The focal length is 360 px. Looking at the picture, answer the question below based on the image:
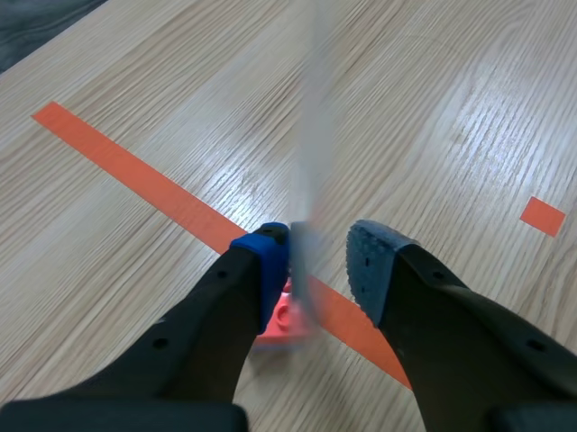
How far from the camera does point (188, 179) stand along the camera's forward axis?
22.9 centimetres

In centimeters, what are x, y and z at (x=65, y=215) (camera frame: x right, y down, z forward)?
(-14.4, -0.5, 22.3)

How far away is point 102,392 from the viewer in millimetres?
63

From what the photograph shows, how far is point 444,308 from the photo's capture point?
0.299 feet

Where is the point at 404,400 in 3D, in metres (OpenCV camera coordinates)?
(0.053, 0.083, 0.165)

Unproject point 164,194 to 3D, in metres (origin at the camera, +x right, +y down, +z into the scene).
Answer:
(-0.081, -0.018, 0.225)

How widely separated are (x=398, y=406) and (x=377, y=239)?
0.090 meters

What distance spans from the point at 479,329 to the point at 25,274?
23.6 centimetres

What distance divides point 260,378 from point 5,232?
0.607 ft

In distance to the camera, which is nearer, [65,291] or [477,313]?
[477,313]

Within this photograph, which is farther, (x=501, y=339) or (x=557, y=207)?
(x=557, y=207)

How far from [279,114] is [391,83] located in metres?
0.084

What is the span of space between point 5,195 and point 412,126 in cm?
27.5

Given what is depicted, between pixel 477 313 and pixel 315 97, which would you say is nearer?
pixel 477 313

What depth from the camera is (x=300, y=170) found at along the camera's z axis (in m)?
0.226

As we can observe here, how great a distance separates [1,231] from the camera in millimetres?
221

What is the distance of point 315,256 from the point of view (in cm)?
20.0

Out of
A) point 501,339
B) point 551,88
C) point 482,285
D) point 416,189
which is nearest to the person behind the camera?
point 501,339

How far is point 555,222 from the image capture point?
19.9 cm

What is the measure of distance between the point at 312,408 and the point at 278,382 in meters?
0.020

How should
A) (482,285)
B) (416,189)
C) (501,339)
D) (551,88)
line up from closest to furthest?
(501,339)
(482,285)
(416,189)
(551,88)

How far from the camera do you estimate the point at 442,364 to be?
9.3 centimetres

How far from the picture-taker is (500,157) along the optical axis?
221mm
